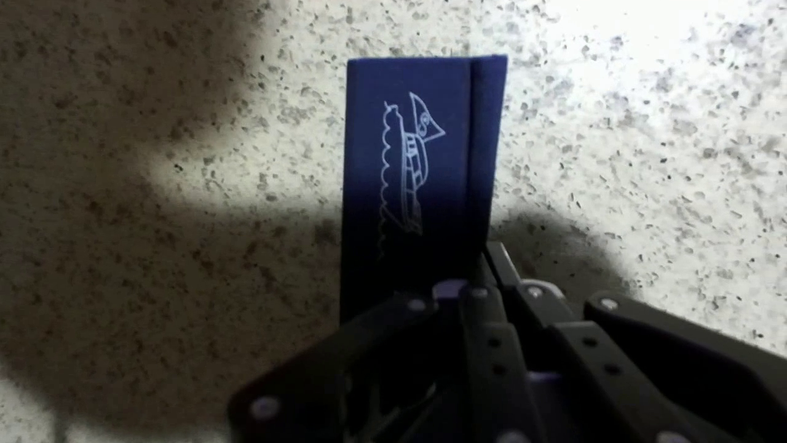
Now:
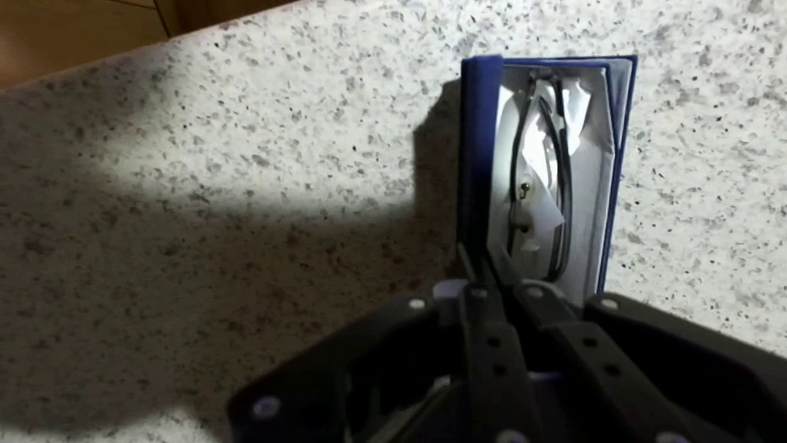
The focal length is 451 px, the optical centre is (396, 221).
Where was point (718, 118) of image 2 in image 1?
[663, 159]
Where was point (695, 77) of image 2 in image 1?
[647, 101]
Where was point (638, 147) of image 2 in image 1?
[560, 162]
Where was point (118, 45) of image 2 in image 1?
out of view
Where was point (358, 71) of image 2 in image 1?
out of view
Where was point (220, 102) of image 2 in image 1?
out of view
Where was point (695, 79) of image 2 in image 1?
[646, 103]
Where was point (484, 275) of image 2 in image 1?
on the gripper
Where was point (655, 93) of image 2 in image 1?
[596, 104]
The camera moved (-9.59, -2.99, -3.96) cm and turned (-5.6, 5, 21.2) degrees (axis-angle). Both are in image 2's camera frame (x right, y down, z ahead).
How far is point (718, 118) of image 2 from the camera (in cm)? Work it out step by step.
In image 1: (663, 159)
Lens distortion: small
With the camera's turn undone = (663, 159) rotated by (5.6, -5, -21.2) degrees = (573, 33)
Disparity in x = 573 − 718 = -145 px
Pixels from centre = 573 − 396 = 177 px
Depth = (focal length × move right − pixels from centre × move ahead) ÷ disparity = (451 × (-9.59) − 177 × (-3.96)) ÷ (-145) = (-4325.09 − (-700.92)) ÷ (-145) = -3624.17 ÷ (-145) = 25.0 cm
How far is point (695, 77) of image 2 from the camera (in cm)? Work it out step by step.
In image 1: (647, 101)
Lens distortion: small
With the camera's turn undone = (647, 101) rotated by (5.6, -5, -21.2) degrees = (540, -18)
Disparity in x = 540 − 695 = -155 px
Pixels from centre = 540 − 396 = 144 px
Depth = (focal length × move right − pixels from centre × move ahead) ÷ disparity = (451 × (-9.59) − 144 × (-3.96)) ÷ (-155) = (-4325.09 − (-570.24)) ÷ (-155) = -3754.85 ÷ (-155) = 24.2 cm
